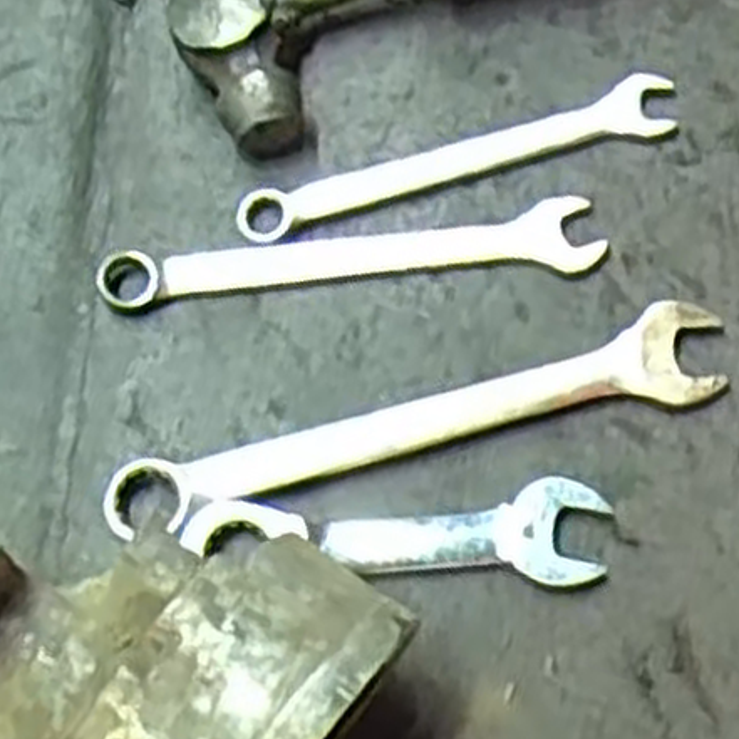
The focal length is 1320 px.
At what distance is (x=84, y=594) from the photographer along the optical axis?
13.48 inches

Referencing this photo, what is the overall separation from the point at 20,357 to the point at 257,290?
0.264 ft

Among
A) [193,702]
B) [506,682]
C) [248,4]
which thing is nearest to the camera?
[193,702]

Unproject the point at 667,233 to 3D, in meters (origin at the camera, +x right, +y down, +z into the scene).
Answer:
(0.104, -0.047, 0.454)

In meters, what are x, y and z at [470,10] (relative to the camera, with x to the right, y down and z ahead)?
(0.037, -0.131, 0.482)

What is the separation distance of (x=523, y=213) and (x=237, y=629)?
0.632 ft

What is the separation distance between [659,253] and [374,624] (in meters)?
0.182

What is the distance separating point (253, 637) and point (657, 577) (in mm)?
151

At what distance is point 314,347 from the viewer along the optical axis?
44.6cm

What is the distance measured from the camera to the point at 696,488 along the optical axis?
1.406 feet

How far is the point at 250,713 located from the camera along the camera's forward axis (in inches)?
12.73

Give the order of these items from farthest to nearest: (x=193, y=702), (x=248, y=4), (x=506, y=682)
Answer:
(x=248, y=4)
(x=506, y=682)
(x=193, y=702)

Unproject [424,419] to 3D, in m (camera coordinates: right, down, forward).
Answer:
(0.018, 0.016, 0.428)

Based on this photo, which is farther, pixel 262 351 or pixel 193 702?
pixel 262 351

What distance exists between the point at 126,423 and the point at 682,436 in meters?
0.183

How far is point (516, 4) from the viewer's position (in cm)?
48.2

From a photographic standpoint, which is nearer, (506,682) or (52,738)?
(52,738)

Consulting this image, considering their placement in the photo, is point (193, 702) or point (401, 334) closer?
point (193, 702)

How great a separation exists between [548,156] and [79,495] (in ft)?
0.643

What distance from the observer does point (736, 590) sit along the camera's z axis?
41.8cm

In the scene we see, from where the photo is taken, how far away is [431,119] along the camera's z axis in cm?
46.9

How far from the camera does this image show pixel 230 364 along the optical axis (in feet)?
1.458

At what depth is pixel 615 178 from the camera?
1.506 ft
